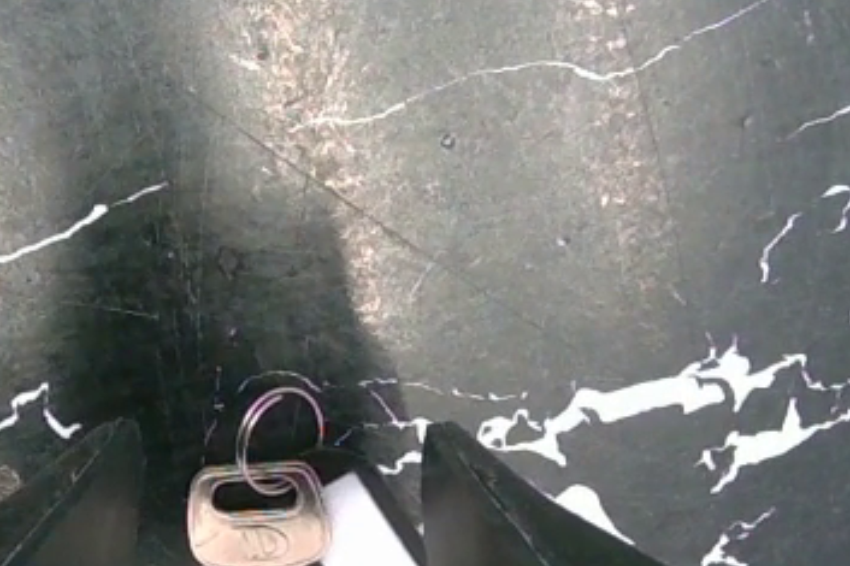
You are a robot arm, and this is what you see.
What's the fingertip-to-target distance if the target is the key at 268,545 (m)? roughly 0.027 m
